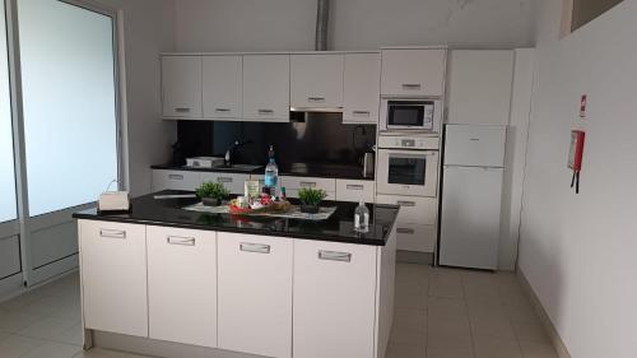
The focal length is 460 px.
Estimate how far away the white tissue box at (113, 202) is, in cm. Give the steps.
Opposite edges: (97, 201), (130, 201)
Actual size ≈ 18.9 cm
Size in the image = 130 - 97 = 33 px
Depth = focal length · actual size / size in the image = 460 · 18.9 / 33 = 263.5 cm
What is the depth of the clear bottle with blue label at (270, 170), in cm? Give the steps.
Opposite edges: (272, 145), (272, 195)
Actual size ≈ 33.5 cm
Size in the image = 195 - 145 = 50 px
Depth = focal length · actual size / size in the image = 460 · 33.5 / 50 = 308.2 cm
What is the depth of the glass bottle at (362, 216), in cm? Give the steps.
Opposite edges: (362, 200), (361, 231)
Actual size ≈ 16.4 cm
Size in the image = √((362 - 361)² + (231 - 200)²) = 31 px
Depth = focal length · actual size / size in the image = 460 · 16.4 / 31 = 243.4 cm
